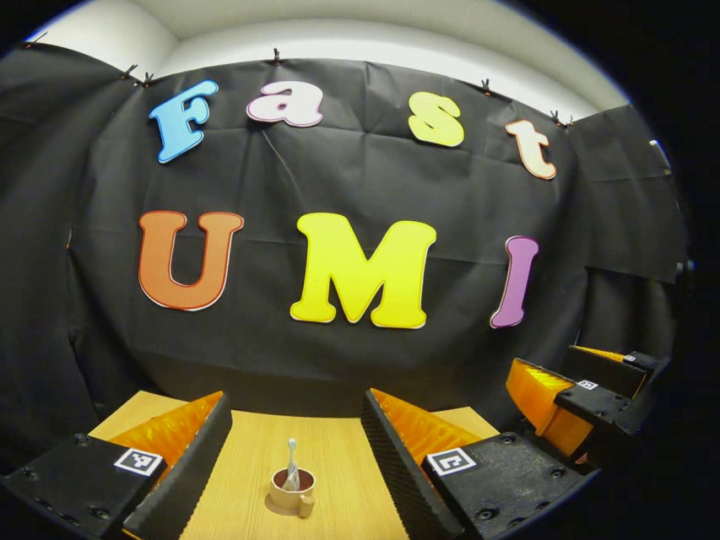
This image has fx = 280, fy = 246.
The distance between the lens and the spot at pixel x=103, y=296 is 18.0 inches.
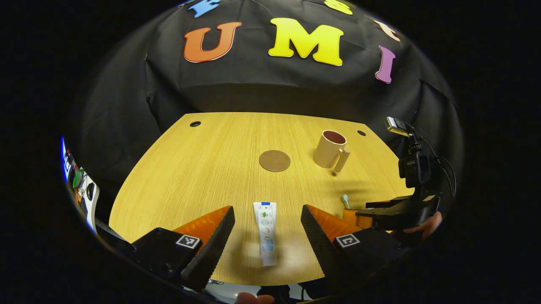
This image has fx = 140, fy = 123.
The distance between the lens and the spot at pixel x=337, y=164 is 12.7 inches.
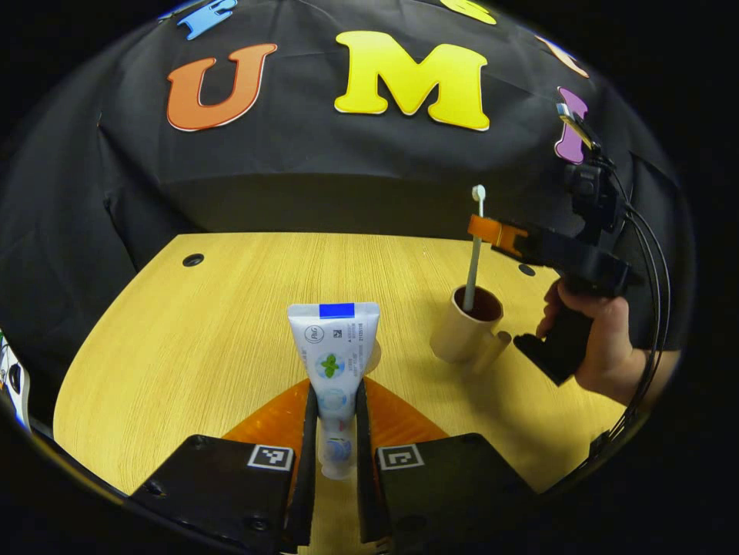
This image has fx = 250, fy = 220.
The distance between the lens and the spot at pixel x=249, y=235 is 23.2 inches.
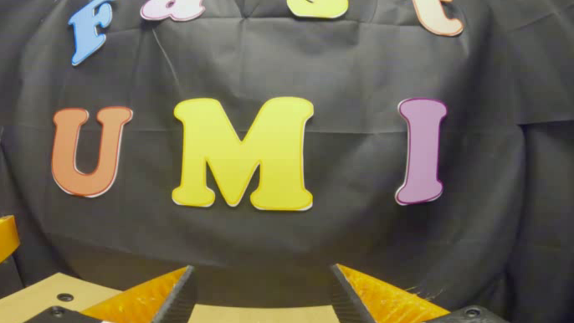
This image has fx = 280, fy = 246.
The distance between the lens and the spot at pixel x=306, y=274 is 24.4 inches.
